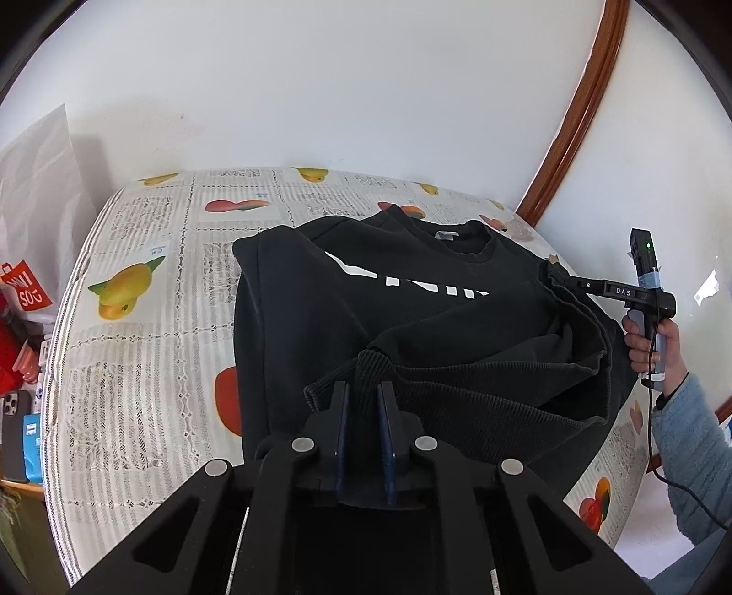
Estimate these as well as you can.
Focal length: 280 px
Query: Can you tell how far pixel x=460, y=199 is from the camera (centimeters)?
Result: Maybe 55.4 cm.
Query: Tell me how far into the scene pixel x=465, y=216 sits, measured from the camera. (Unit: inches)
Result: It's about 19.5 in away.
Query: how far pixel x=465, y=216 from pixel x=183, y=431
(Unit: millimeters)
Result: Somewhere around 545 mm.
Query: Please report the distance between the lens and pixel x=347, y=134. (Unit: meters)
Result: Estimated at 0.403 m.
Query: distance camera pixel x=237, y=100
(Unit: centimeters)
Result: Estimated at 28.5 cm.
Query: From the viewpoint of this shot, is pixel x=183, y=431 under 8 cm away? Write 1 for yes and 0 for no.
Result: 0
